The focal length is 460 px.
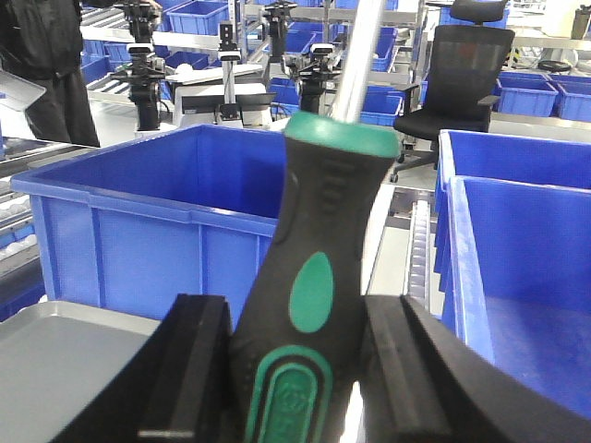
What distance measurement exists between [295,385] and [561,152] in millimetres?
1064

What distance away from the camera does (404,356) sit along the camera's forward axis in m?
0.087

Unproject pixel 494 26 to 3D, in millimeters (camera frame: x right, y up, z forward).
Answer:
(1260, 1140, 2908)

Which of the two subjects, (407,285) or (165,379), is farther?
(407,285)

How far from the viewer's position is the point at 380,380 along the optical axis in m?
0.085

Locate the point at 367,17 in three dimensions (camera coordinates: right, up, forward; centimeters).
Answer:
(2.0, 5.3, 12.8)

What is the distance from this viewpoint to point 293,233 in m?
0.103

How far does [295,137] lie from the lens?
9.5 cm

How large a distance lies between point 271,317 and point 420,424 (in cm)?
3.9

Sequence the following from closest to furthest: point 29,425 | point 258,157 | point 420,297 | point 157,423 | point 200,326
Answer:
1. point 157,423
2. point 200,326
3. point 29,425
4. point 420,297
5. point 258,157

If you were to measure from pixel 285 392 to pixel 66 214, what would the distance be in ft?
1.668

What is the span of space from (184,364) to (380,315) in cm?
4.3

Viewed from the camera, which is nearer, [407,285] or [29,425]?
[29,425]

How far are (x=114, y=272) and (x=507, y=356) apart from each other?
0.472m

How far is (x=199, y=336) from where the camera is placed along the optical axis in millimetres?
94

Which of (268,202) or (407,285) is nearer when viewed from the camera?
(407,285)

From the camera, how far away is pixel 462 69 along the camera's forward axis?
287.6cm

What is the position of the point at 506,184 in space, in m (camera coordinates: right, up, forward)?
(0.274, 0.029, 0.595)

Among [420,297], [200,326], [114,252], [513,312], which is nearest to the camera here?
[200,326]

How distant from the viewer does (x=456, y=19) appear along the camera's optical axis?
2.926 meters

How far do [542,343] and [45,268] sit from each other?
2.024 feet

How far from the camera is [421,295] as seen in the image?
0.686 meters

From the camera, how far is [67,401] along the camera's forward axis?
1.424 feet
